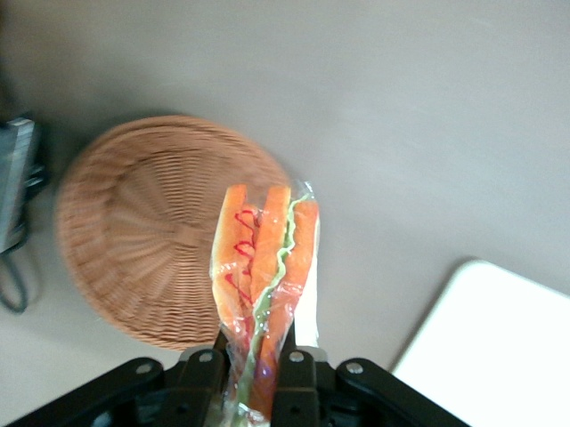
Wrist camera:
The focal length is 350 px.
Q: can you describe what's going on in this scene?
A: a black gripper is at the bottom of the view, with a clear plastic-wrapped item that looks like orange hot dog buns with red and green squiggles right by its jaws. behind it is a round woven wicker basket on a plain light grey surface. there's a white flat object at the lower right and a dark and grey device with a cable at the left edge.
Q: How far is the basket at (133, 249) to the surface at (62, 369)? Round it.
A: ~25 cm
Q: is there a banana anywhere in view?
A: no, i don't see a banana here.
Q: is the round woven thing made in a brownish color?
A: yes, it's tan brown
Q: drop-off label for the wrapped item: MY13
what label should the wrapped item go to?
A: the wrapped item should go to MY13.
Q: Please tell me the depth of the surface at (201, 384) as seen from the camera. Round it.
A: ~10 cm
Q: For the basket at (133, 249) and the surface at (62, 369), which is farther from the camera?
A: The surface at (62, 369)
